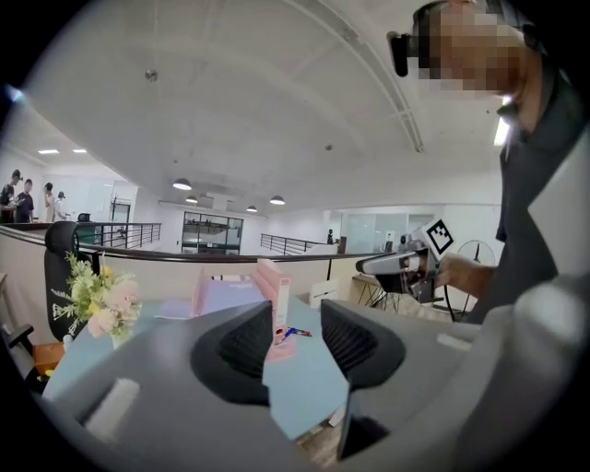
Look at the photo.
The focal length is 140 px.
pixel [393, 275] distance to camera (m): 0.25
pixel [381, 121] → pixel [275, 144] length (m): 2.53
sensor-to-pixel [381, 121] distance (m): 2.05
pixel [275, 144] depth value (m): 3.21
